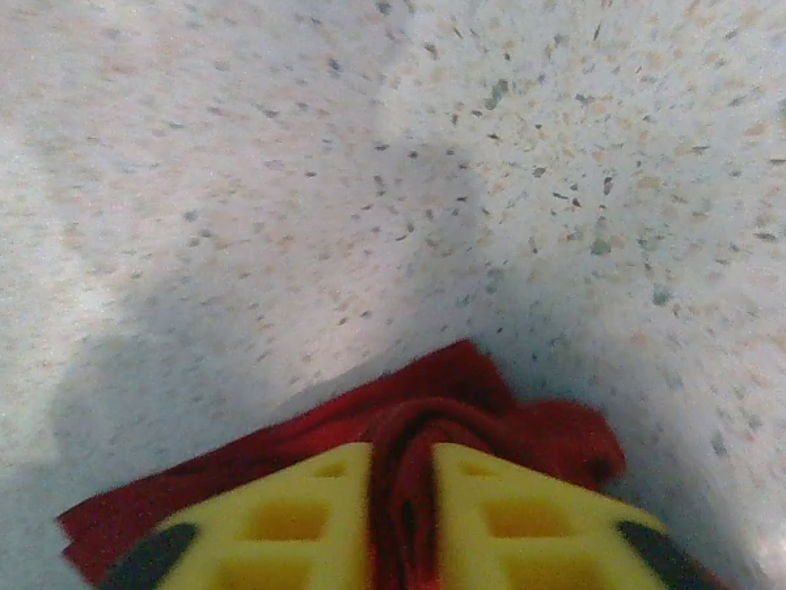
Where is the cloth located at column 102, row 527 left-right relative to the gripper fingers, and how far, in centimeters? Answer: From here, 12.2 centimeters to the left.
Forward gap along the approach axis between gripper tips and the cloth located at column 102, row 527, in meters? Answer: Around 0.074 meters forward.
